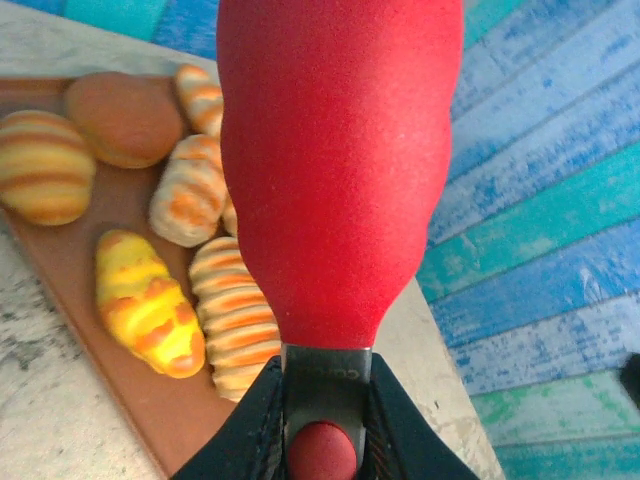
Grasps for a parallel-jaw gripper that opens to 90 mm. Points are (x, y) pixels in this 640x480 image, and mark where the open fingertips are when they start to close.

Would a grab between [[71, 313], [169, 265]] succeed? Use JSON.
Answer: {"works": true}

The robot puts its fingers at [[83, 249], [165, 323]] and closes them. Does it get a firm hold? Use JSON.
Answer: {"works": false, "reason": "finger_hits_object"}

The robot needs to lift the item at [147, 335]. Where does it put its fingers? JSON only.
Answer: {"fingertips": [[79, 328], [184, 292]]}

